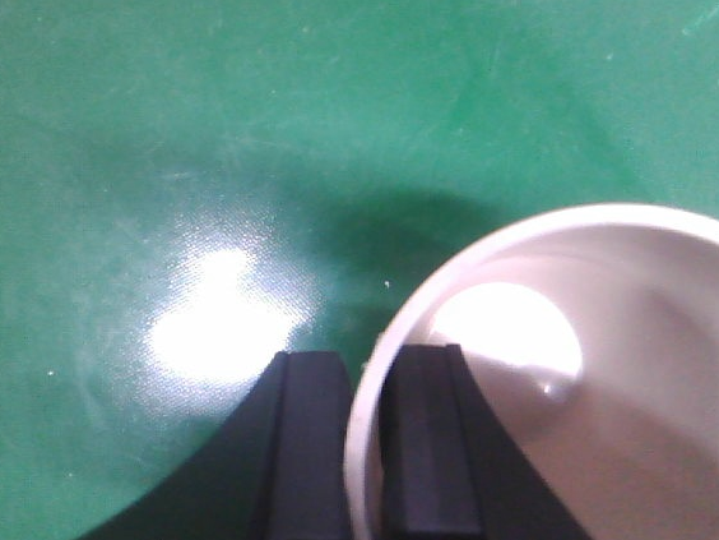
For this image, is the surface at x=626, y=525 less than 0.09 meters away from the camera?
nope
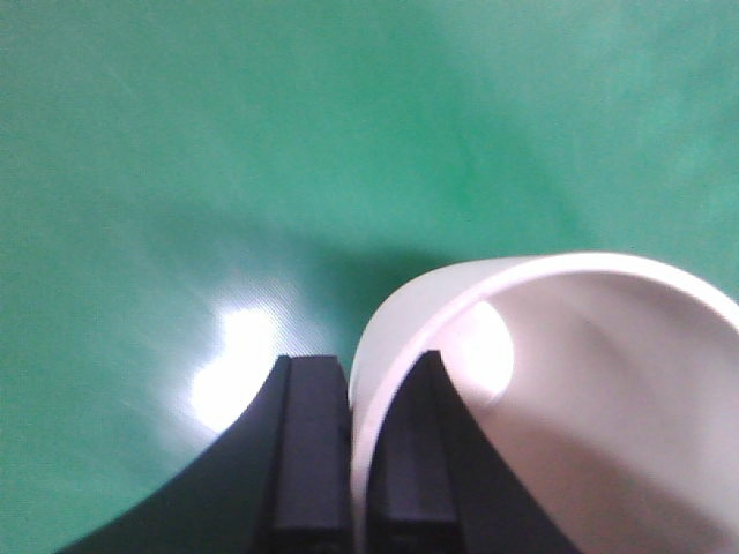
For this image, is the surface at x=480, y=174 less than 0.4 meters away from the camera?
yep
